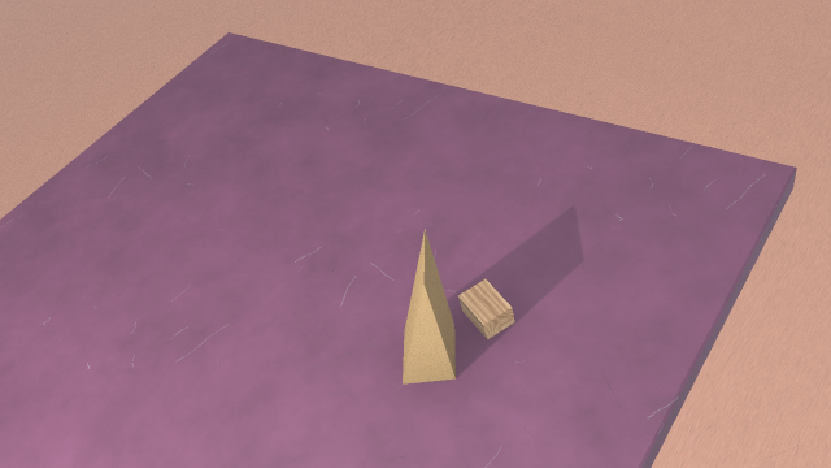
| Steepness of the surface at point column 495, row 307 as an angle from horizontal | 1° |
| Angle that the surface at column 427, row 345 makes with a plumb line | 0° |
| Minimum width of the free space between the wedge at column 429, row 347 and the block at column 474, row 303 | 0.013 meters |
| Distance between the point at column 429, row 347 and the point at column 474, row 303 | 0.070 meters |
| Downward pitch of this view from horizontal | 45° |
